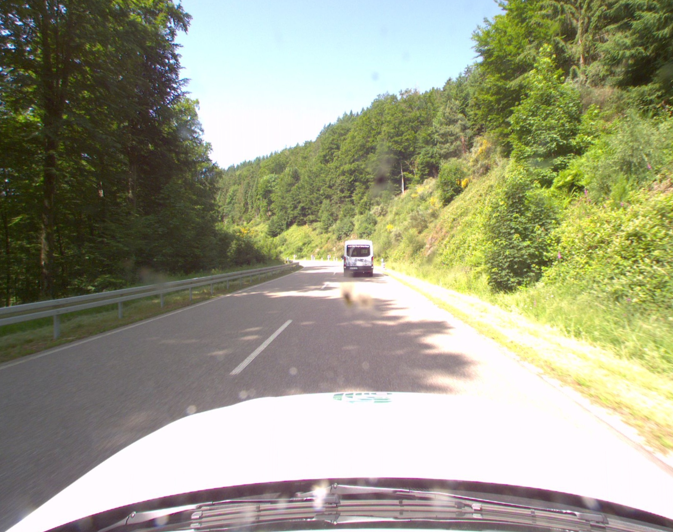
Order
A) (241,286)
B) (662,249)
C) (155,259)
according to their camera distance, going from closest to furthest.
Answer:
(662,249), (241,286), (155,259)

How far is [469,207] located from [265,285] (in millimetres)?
16617

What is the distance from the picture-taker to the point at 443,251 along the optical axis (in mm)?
26896

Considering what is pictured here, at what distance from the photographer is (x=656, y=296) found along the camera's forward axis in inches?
275

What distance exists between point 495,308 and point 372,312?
3787mm

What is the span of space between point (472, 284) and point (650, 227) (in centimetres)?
611

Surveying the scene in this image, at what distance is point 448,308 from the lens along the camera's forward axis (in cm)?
1016

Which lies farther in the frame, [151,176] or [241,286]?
[151,176]

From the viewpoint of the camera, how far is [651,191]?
36.6 feet

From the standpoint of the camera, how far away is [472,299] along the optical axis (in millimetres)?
12233

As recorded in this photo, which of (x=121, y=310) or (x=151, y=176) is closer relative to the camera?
(x=121, y=310)

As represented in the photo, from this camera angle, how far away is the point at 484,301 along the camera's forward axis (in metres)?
11.4

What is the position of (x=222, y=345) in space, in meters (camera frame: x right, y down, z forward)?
(-1.95, 1.36, 6.59)

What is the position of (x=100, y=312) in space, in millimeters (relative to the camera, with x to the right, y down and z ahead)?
(-7068, 1353, 11650)

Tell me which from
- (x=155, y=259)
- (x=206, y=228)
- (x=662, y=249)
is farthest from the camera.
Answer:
(x=206, y=228)

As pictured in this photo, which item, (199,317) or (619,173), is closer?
(199,317)

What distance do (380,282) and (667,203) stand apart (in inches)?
502

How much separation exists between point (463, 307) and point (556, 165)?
39.1 feet

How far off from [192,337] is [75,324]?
14.1 ft

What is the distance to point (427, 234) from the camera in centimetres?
3540

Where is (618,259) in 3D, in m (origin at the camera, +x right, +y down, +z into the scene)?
(6.88, -0.15, 8.62)

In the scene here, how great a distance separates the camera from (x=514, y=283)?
11562 mm

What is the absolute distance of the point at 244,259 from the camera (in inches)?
1664
